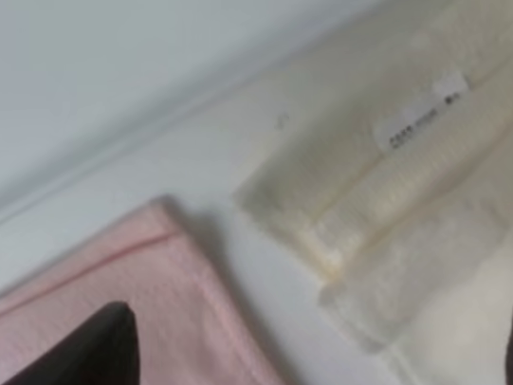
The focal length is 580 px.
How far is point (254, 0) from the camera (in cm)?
14.5
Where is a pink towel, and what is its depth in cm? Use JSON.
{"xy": [201, 357], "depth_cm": 17.7}
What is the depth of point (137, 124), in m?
0.154
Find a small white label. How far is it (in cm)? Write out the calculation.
Position in the image: (393, 132)
Edges: (378, 144), (465, 80)
Span in pixels = √((465 − 378)² + (144 − 80)²) = 108 px
Real span ≈ 2.9 cm
Distance = focal length × real span ÷ span in pixels = 580 × 2.9 ÷ 108 = 15.6 cm
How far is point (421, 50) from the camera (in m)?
0.154
